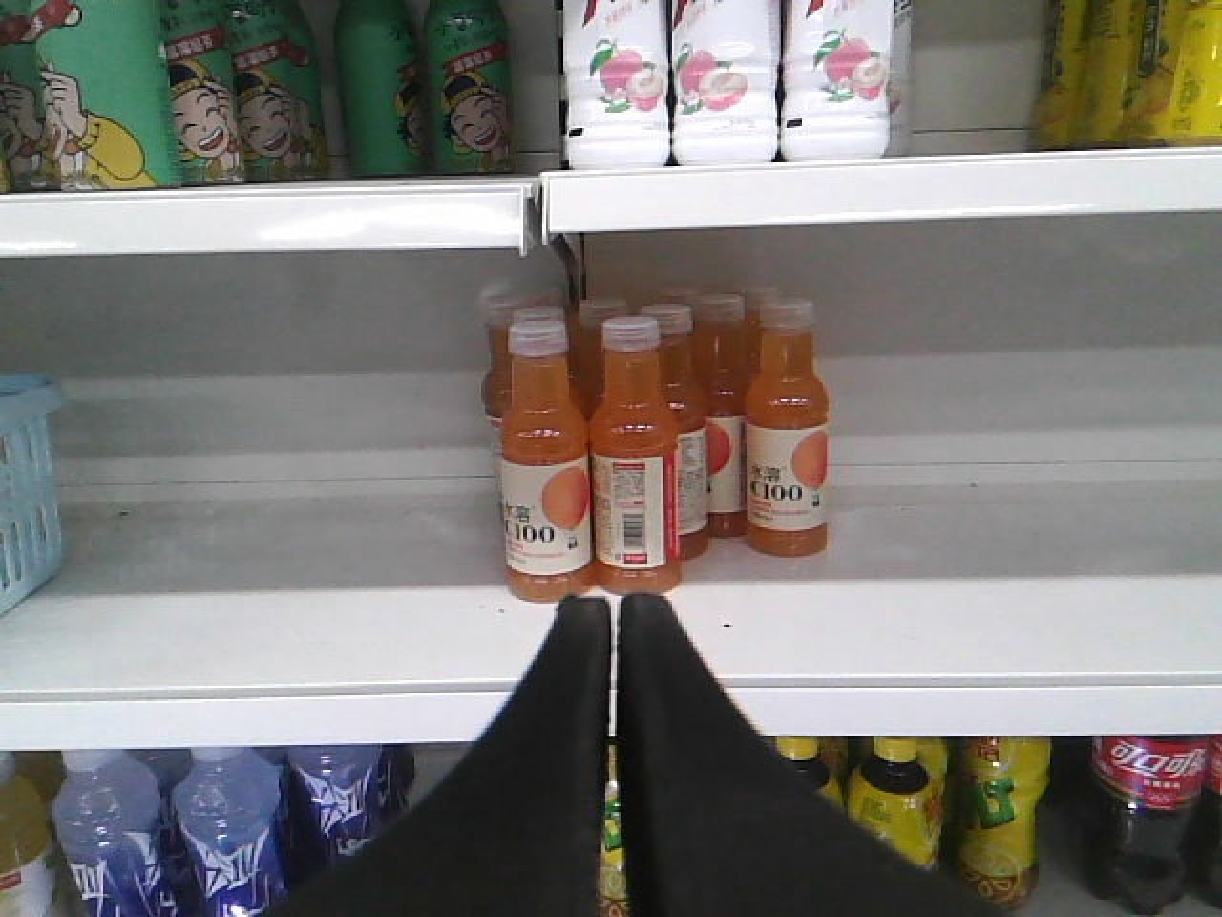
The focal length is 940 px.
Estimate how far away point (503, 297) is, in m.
0.851
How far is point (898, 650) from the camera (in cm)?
59.6
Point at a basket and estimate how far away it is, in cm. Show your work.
Pixel: (31, 539)
Opposite edges: (31, 377), (31, 591)
Size in the image = 591 − 377 = 214 px
Actual size ≈ 15.9 cm
Depth = focal length × actual size / size in the image = 940 × 15.9 / 214 = 69.8 cm
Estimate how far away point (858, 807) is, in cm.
67.3
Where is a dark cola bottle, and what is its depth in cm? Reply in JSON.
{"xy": [1148, 782], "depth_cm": 72.2}
